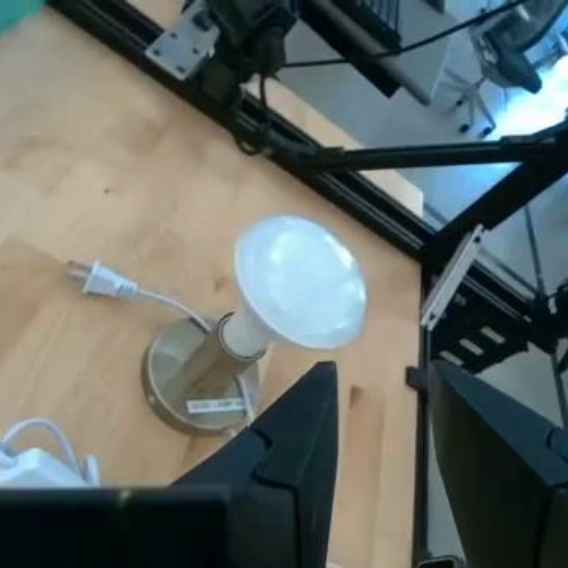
Measured against the claw, the lamp at (x=292, y=295) lies left.
